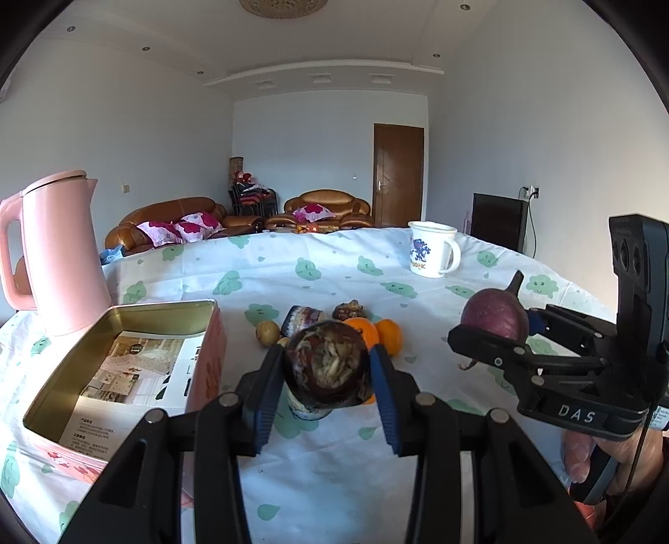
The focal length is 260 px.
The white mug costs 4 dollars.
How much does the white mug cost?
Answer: The white mug costs 4 dollars.
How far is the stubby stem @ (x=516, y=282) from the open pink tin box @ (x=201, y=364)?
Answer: 9.0in
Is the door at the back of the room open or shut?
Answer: The door is shut.
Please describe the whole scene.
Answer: A table with a patterned white cloth stands in a living room with brown sofas along the far side. On it are a kettle, a mug, an open box and a small group of fruit. Black gripper jaws are in the foreground, and a second gripper on the right holds a purple round item.
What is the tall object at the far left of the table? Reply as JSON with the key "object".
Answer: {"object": "pink kettle"}
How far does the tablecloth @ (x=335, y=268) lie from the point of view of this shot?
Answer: 19.2in
